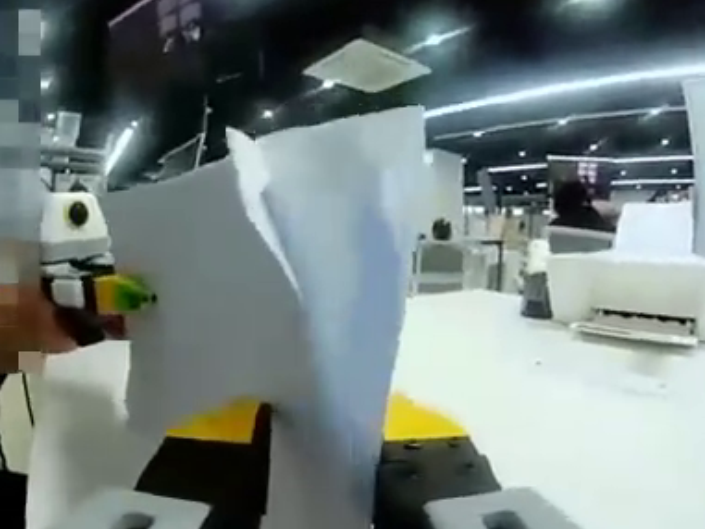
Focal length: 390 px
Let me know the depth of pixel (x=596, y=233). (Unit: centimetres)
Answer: 164.3 cm
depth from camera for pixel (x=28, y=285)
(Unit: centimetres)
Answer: 24.1 cm
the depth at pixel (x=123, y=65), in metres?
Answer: 0.893 m
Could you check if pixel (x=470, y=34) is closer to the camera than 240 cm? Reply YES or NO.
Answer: NO
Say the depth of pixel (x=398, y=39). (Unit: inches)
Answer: 117.6 in
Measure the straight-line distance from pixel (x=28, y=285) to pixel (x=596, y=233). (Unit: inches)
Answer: 80.2 in
